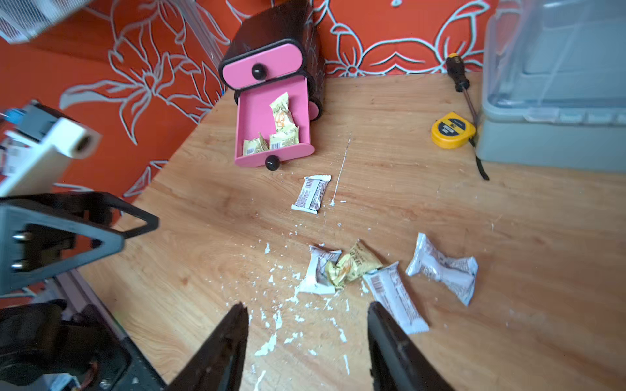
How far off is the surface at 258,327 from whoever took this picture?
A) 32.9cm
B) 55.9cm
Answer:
A)
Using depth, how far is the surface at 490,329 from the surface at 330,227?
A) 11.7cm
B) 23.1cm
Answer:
B)
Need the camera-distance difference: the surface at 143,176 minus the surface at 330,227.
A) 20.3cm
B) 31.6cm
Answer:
B)
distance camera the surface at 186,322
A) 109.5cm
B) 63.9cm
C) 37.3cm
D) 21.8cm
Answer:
C)
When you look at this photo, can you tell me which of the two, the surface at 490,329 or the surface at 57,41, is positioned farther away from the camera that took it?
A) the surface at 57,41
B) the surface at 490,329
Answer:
A)
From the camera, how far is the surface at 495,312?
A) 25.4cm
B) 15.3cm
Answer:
A)
